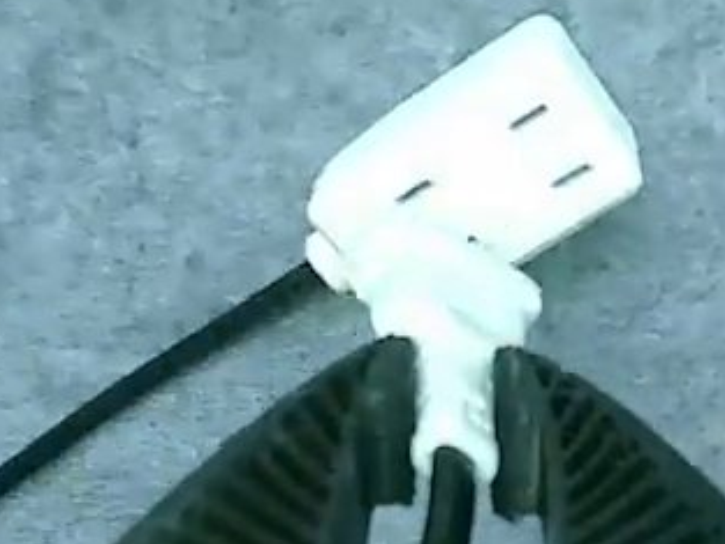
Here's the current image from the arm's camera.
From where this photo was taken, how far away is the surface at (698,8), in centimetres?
Looks like 16.1 cm.
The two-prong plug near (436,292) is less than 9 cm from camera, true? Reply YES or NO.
NO.
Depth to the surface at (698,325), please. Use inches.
Somewhere near 7.5 in.
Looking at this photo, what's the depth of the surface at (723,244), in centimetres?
Close to 18.2 cm.
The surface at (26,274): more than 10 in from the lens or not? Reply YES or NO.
NO.
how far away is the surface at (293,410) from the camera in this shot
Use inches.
About 4.6 in from the camera.
